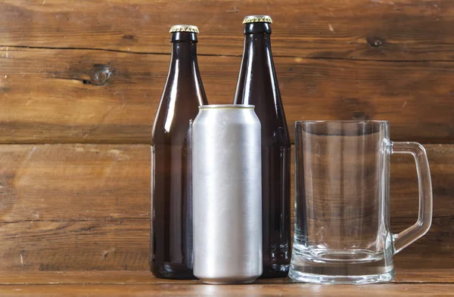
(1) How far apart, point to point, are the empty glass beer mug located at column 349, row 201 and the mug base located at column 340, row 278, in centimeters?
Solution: Around 7.3 cm
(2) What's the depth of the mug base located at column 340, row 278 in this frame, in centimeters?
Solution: Around 87.4 cm
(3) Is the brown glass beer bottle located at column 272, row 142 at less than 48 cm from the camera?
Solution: No
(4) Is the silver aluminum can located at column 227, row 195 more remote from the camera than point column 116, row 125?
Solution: No
